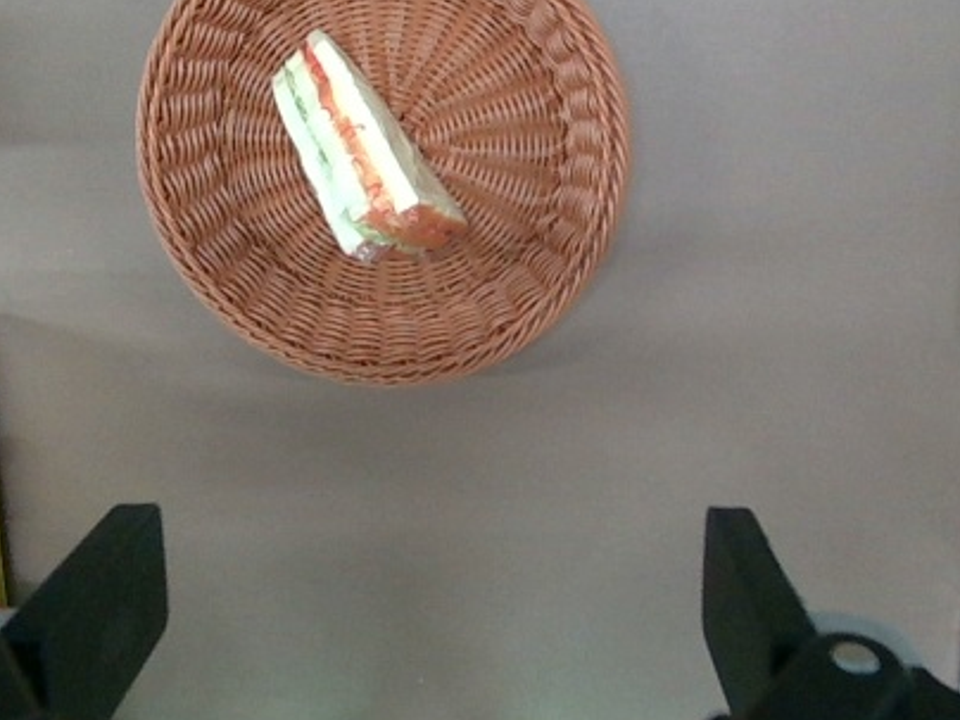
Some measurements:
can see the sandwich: Yes.
